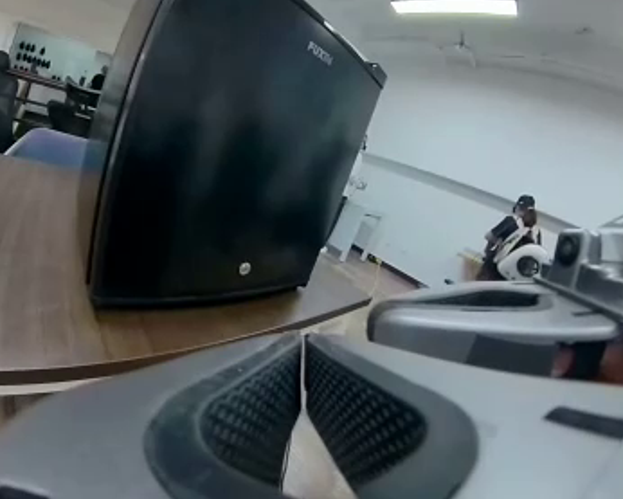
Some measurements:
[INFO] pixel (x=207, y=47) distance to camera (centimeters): 23
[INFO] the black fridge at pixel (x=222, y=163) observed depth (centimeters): 32
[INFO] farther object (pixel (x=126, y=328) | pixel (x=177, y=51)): pixel (x=126, y=328)
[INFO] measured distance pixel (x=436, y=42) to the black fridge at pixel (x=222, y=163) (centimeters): 412
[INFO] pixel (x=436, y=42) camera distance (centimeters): 286
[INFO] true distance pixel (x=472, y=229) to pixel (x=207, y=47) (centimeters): 372
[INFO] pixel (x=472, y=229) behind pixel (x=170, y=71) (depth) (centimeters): 302
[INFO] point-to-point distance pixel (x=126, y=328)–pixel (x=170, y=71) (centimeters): 32
